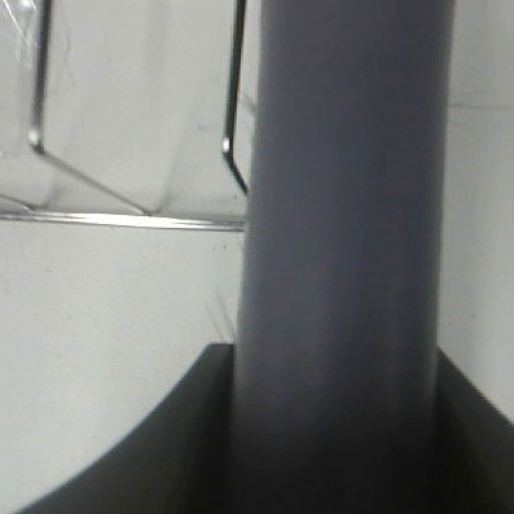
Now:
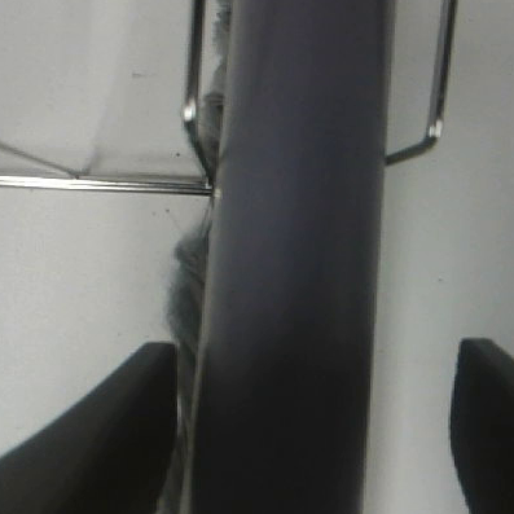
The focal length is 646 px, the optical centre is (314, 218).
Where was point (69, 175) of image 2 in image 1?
[143, 213]
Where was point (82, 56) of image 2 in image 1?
[157, 112]
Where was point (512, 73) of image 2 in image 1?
out of view
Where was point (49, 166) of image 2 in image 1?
[127, 203]
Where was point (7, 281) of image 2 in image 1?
[88, 306]
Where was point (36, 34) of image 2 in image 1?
[121, 94]
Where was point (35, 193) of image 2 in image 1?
[115, 229]
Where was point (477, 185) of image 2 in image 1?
[512, 225]
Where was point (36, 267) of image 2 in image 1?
[113, 294]
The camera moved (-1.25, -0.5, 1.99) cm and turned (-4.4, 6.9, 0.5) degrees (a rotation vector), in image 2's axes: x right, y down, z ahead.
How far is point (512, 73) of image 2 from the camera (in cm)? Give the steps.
Match in image 1: out of view, so can't triangulate
Depth ≈ 21.8 cm
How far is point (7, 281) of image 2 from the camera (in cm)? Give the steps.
Match in image 1: (88, 306)
Lens distortion: small
With the camera's turn undone = (88, 306) rotated by (4.4, -6.9, -0.5) degrees = (-1, 261)
Disparity in y = 261 - 281 = -20 px
Pixels from centre = 261 - 218 = 43 px
Depth = (focal length · move down - pixels from centre · move ahead) / disparity = (646 · (-0.5) - 43 · 1.99) / (-20) = (-323 - 85.57) / (-20) = -408.57 / (-20) = 20.4 cm
